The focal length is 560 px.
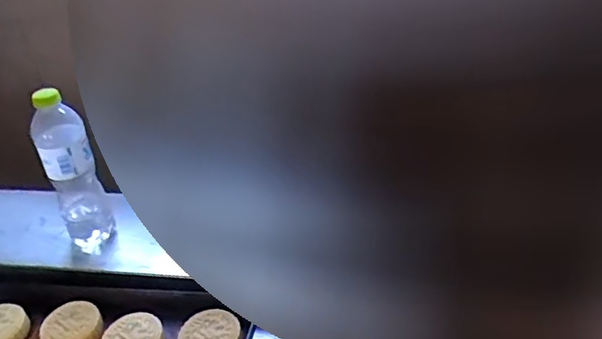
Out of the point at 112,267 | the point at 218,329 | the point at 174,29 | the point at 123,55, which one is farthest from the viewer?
the point at 123,55

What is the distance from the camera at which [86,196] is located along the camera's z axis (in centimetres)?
79.4

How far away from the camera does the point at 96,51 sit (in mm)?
1587

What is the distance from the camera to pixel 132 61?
1585mm

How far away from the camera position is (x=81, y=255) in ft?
2.587

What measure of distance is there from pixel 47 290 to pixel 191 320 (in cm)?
21.7

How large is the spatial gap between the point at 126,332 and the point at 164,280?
0.086m

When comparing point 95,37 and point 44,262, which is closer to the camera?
point 44,262

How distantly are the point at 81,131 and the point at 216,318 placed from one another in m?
0.297

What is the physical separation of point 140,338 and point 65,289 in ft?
0.499

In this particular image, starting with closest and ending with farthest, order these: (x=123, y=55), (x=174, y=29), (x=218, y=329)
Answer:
(x=218, y=329) → (x=174, y=29) → (x=123, y=55)

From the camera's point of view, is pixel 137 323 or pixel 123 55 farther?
pixel 123 55

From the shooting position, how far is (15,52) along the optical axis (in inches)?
63.04

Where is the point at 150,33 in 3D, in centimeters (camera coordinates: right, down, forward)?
(-39.9, -36.0, 149.9)

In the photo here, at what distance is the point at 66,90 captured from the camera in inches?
66.53

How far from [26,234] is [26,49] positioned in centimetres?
93.9

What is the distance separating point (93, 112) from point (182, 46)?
1.697 feet

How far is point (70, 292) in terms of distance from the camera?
739 millimetres

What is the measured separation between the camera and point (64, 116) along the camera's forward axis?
28.09 inches

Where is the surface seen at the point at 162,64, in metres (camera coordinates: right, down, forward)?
(-0.392, -0.296, 1.597)

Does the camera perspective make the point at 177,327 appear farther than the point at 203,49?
No

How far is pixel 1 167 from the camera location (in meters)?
1.926

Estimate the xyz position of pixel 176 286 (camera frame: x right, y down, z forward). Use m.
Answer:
(-0.159, 0.150, 0.721)
